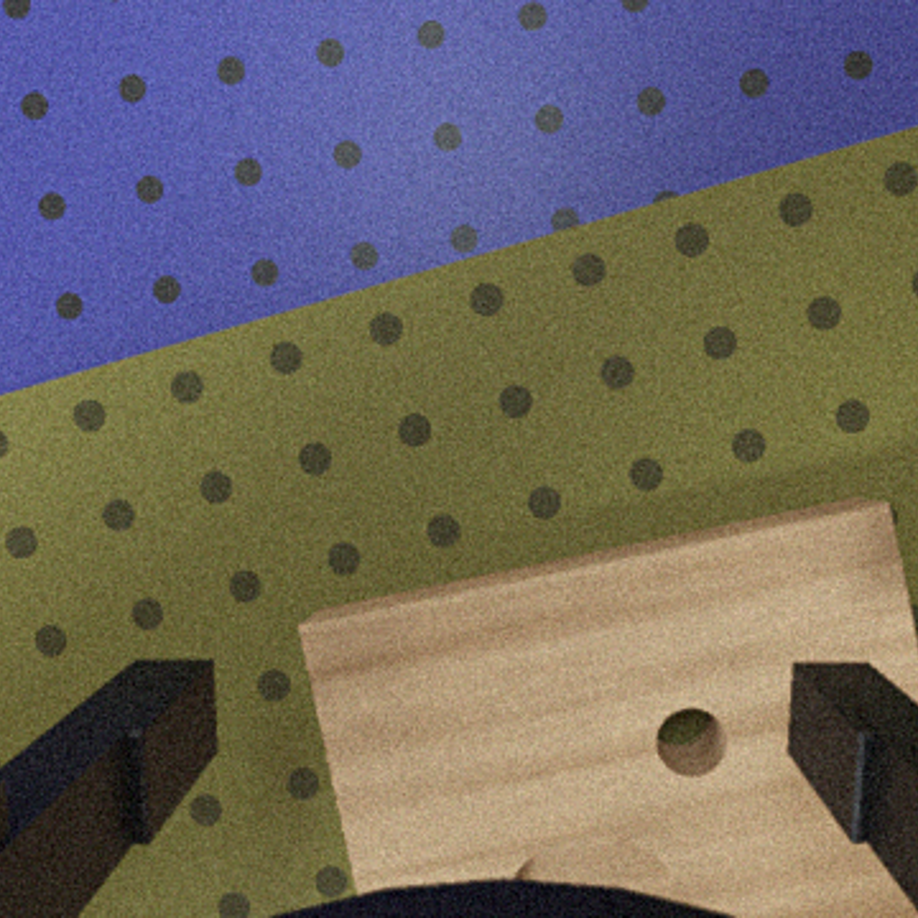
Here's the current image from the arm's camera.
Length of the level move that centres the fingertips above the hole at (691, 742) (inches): 1.4 inches
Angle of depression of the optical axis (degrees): 83 degrees
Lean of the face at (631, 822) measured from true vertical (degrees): 90 degrees
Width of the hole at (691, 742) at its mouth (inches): 0.5 inches
